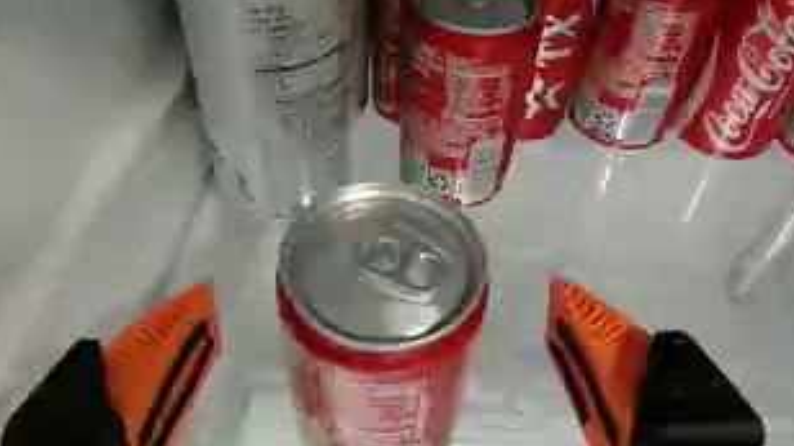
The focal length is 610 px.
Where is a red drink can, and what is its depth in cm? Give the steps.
Position in the image: (475, 16)
Edge pixels: (408, 80), (521, 90)
Apparent size = √((521 - 408)² + (90 - 80)²) = 113 px
Actual size ≈ 4.8 cm
Distance from the camera = focal length · actual size / apparent size = 610 · 4.8 / 113 = 25.9 cm
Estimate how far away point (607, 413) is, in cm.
14.4
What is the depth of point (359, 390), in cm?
15.3
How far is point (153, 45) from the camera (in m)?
0.236
